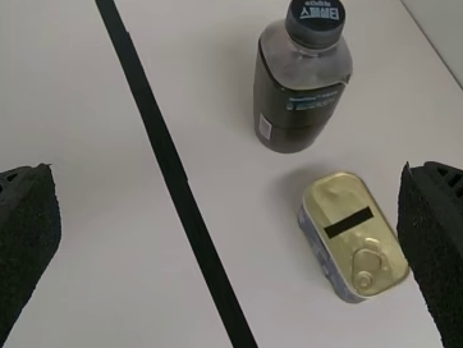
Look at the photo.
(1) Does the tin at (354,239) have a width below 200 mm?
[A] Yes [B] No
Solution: A
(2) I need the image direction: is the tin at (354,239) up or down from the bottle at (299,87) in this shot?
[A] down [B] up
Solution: A
